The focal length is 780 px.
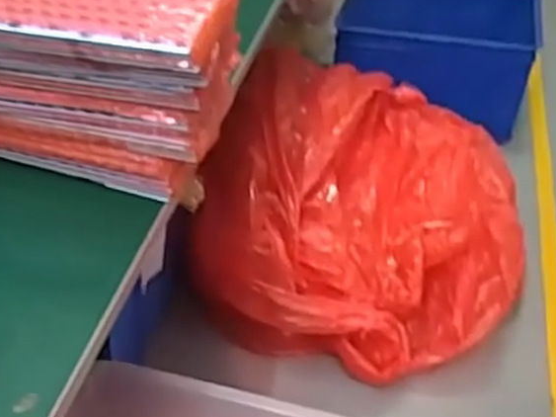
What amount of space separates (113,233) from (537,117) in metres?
1.826

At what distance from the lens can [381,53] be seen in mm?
2233

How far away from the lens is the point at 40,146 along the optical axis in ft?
2.472

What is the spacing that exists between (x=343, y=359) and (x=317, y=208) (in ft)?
0.981

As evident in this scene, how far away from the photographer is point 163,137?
2.386ft

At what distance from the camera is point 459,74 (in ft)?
7.275

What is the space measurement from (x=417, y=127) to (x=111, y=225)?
4.212ft

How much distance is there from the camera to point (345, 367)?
4.964 feet

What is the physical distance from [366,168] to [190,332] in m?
0.553

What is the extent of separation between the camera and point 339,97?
67.55 inches

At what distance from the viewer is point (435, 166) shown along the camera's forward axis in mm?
1822

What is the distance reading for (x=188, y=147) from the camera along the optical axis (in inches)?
28.85

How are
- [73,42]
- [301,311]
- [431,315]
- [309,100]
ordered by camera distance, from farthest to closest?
[309,100], [431,315], [301,311], [73,42]

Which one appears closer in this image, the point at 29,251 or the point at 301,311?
the point at 29,251

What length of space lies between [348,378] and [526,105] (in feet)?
3.534

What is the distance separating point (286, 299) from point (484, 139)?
0.751 metres

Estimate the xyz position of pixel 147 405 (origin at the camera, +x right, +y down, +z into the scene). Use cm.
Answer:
(-18.4, 28.0, 108.6)

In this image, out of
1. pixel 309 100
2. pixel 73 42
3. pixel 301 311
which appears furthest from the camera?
pixel 309 100

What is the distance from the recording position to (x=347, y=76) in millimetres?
1833

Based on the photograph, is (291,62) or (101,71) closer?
(101,71)

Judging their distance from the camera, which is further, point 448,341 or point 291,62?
point 291,62

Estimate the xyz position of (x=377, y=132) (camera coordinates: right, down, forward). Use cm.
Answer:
(22.2, -17.0, 187.3)

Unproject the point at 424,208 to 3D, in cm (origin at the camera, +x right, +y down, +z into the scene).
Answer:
(30.4, 0.2, 174.5)
